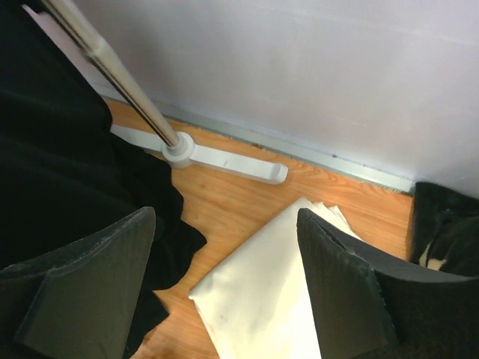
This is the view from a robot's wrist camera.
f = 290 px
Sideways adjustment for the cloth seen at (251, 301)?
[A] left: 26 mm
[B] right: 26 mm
B
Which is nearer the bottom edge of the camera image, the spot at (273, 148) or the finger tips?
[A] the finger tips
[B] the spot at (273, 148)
A
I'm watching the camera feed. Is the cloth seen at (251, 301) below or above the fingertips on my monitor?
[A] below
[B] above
A
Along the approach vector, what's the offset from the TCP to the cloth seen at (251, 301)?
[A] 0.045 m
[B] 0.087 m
A
